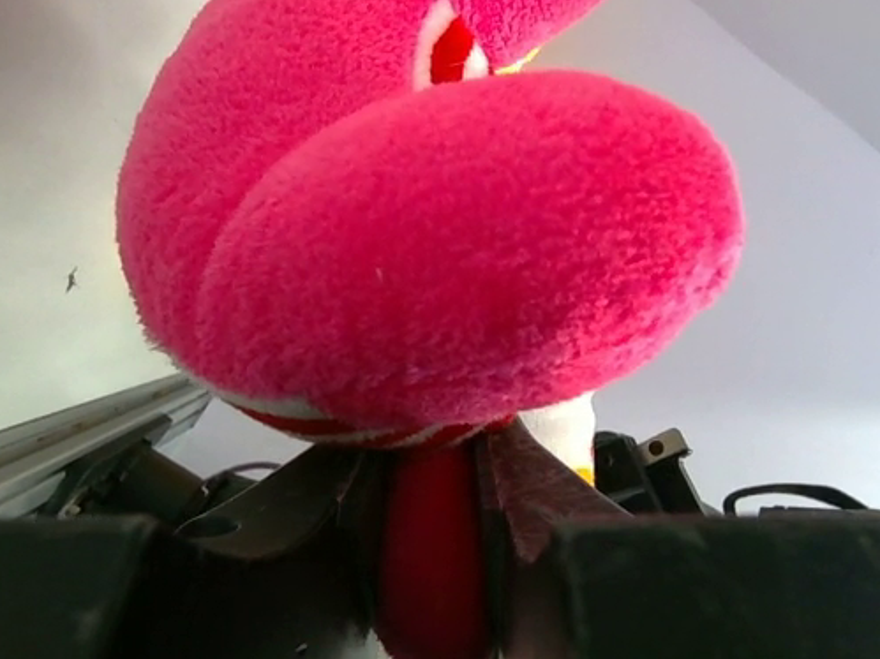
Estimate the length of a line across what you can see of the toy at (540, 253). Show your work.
Physical size ~ 7.0 cm
Edge pixels: (185, 370), (735, 189)
Size in the image = sqrt((735 - 185)**2 + (370 - 189)**2) = 579 px
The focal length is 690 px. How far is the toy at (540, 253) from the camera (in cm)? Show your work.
Distance = focal length * physical size / size in the image = 690 * 7.0 / 579 = 8.3 cm
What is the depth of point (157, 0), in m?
0.187
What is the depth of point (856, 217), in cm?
82.3
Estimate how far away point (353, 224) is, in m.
0.077
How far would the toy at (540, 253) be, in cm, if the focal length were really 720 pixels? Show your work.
Distance = focal length * physical size / size in the image = 720 * 7.0 / 579 = 8.7 cm
